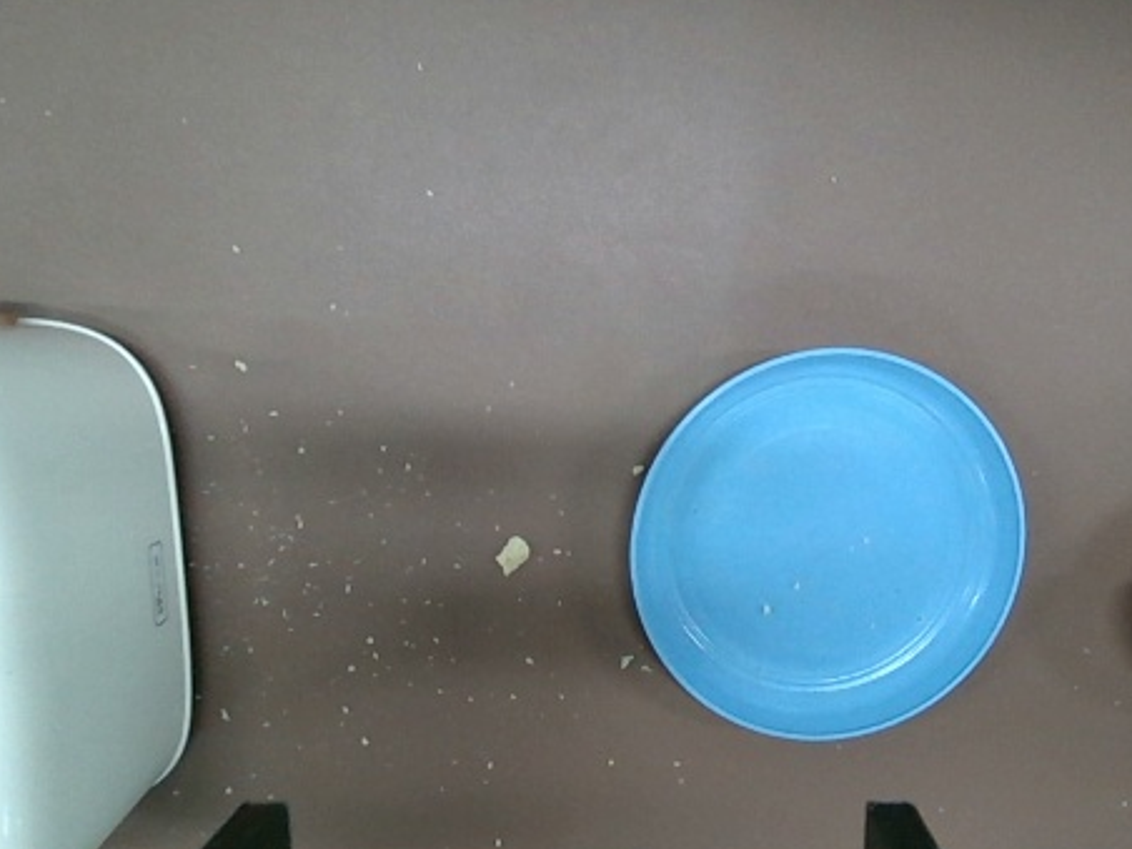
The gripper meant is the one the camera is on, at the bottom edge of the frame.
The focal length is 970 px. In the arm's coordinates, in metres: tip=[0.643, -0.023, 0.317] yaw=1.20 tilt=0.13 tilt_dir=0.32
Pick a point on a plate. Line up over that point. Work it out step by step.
Plate: at (825, 557)
Going straight down, the gripper lands at: (568, 463)
Error right in the image ≈ 0.128 m
Error up in the image ≈ -0.051 m
Image right, in the arm's axes = (cos(yaw), sin(yaw)) = (cos(1.20), sin(1.20)) = (0.362, 0.932)
Image up, in the arm's axes = (-sin(yaw), cos(yaw)) = (-0.932, 0.362)
Move = error right × image right + error up × image up = 0.128 × (0.362, 0.932) + (-0.051) × (-0.932, 0.362) = (0.094, 0.101) m
Target = tip + move = (0.643, -0.023) + (0.094, 0.101) = (0.737, 0.078) m
Distance to move = √(0.094² + 0.101²) = 0.138 m
Lined up to begin with (within 0.02 m)? 0.138 ≥ 0.02, so no
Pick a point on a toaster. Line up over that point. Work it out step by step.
Toaster: at (13, 697)
Going straight down, the gripper lands at: (568, 463)
Error right in the image ≈ -0.188 m
Error up in the image ≈ -0.043 m
Image right, in the arm's axes = (cos(yaw), sin(yaw)) = (cos(1.20), sin(1.20)) = (0.362, 0.932)
Image up, in the arm's axes = (-sin(yaw), cos(yaw)) = (-0.932, 0.362)
Move = error right × image right + error up × image up = -0.188 × (0.362, 0.932) + (-0.043) × (-0.932, 0.362) = (-0.028, -0.191) m
Target = tip + move = (0.643, -0.023) + (-0.028, -0.191) = (0.615, -0.214) m
Distance to move = √((-0.028)² + (-0.191)²) = 0.193 m
Lined up to begin with (within 0.02 m)? 0.193 ≥ 0.02, so no
